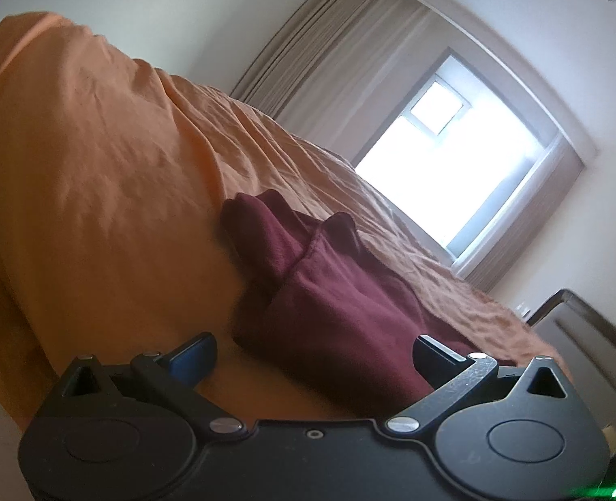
Range to the orange bedsheet @ (108, 168)? (Unit: centimetres) I'd say 16.4 centimetres.
need distance the surface at (211, 315) to the orange bedsheet @ (108, 168)
(Unit: centimetres) 12.3 centimetres
Need depth of the surface at (211, 315) from the camera. (Unit: centimetres) Around 14.8 centimetres.
Work out how far the surface at (168, 336) is from the camera's viewpoint. (Unit: centimetres) I'd estimate 12.5 centimetres.
How far does the surface at (415, 33) lie from the point of view of this shot? (Unit: centimetres) The surface at (415, 33) sits about 220.1 centimetres away.
